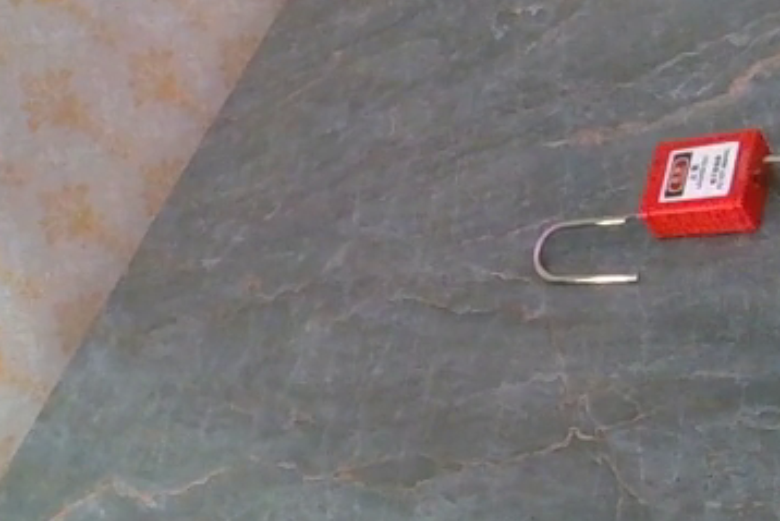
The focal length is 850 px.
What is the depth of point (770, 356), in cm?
31.8
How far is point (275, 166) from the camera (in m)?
0.607
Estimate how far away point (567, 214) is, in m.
0.414
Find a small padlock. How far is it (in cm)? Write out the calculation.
Location: (707, 184)
Edges: (748, 129), (762, 222)
Size in the image = sqrt((762 - 748)^2 + (222 - 129)^2) = 94 px
True size ≈ 3.8 cm
Distance = focal length * true size / size in the image = 850 * 3.8 / 94 = 34.4 cm
